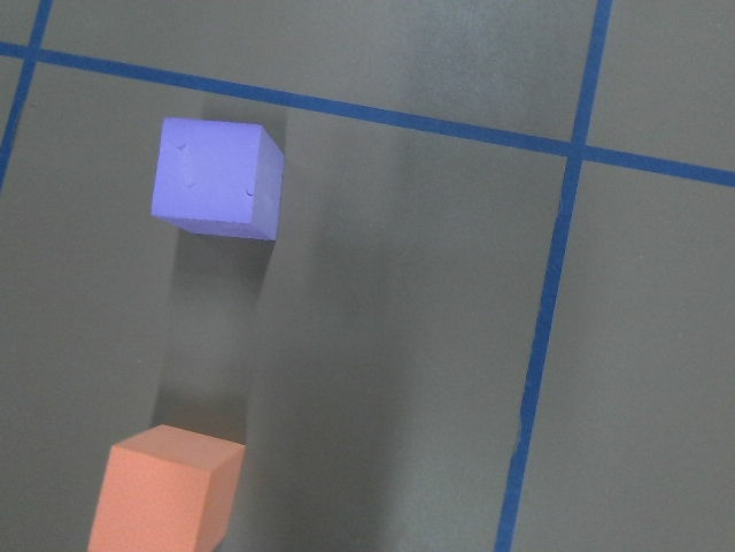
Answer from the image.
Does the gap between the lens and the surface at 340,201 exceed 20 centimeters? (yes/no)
Yes

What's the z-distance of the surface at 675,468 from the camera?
34.0 centimeters

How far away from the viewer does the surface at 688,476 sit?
33.9 centimeters

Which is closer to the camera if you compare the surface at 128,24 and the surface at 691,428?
The surface at 691,428

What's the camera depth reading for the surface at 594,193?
35.8 centimeters

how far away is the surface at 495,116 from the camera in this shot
36.8 centimeters

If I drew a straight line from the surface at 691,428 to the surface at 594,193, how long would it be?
16.5 centimeters

